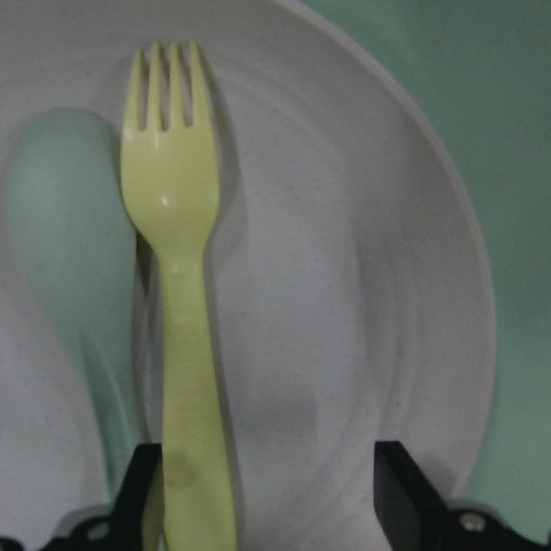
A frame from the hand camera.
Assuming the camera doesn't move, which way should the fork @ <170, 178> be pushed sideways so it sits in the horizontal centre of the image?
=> right
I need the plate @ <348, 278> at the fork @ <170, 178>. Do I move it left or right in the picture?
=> left
